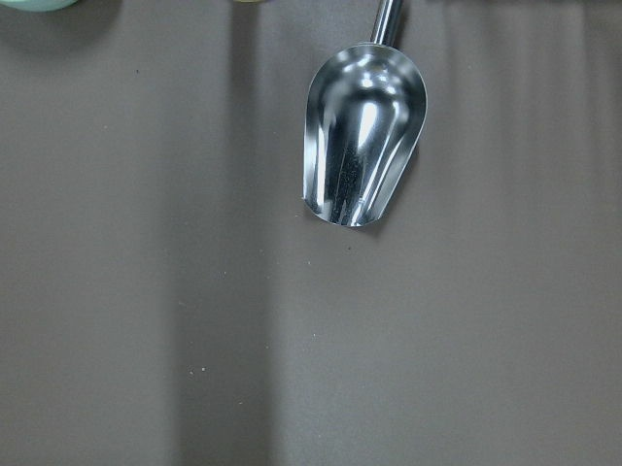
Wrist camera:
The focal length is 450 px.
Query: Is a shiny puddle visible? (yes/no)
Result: no
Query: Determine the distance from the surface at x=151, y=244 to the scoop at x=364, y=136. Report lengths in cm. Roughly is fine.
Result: 21 cm
